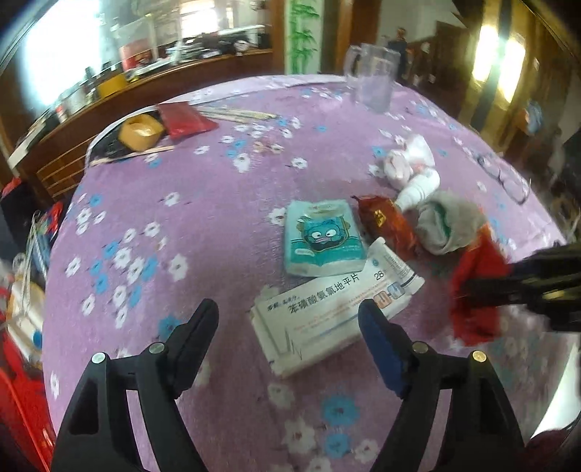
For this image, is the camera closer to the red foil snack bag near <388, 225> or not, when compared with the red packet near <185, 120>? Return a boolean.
true
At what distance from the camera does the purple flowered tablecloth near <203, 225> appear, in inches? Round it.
The depth is 8in.
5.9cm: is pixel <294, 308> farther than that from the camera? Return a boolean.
true
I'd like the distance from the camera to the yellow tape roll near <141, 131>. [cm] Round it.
I'd say 27cm.
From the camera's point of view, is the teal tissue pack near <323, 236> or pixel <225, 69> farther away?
That would be pixel <225, 69>.
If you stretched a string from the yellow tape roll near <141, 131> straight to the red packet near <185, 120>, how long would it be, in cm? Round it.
8cm or so.
